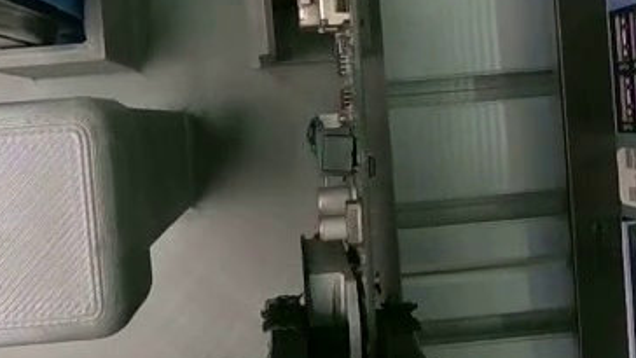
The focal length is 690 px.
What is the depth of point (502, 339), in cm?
22.6
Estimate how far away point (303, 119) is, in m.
0.221
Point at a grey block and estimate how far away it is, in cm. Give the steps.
Pixel: (30, 208)
Edges: (31, 101), (52, 341)
Size in the image = √((52 - 31)² + (341 - 101)²) = 241 px
True size ≈ 2.8 cm
Distance = focal length × true size / size in the image = 690 × 2.8 / 241 = 8.0 cm
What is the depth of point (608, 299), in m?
0.212
